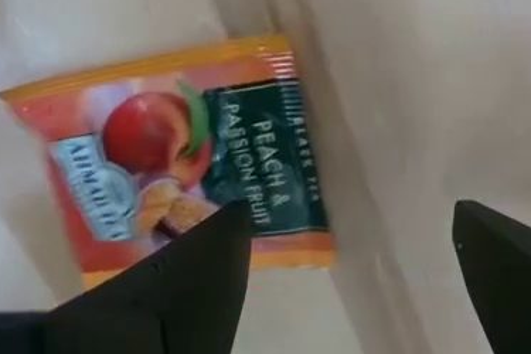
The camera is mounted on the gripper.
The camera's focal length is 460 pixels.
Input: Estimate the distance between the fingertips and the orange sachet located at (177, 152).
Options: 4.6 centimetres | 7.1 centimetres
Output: 4.6 centimetres
